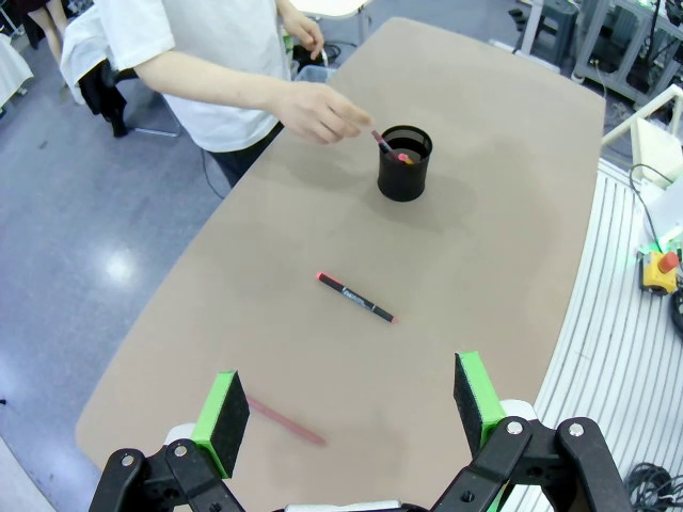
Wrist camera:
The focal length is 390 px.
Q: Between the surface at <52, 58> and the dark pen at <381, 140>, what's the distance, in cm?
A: 431.6 cm
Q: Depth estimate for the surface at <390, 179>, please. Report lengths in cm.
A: 60.4 cm
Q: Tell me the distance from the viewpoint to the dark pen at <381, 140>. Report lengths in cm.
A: 57.0 cm
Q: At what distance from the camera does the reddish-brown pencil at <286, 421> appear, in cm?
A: 50.3 cm
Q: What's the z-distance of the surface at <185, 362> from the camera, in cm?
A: 54.7 cm
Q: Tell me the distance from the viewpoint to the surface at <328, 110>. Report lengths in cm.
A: 51.5 cm
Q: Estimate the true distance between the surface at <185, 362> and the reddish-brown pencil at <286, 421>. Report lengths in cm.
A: 18.3 cm
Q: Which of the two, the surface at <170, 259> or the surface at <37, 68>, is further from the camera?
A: the surface at <37, 68>
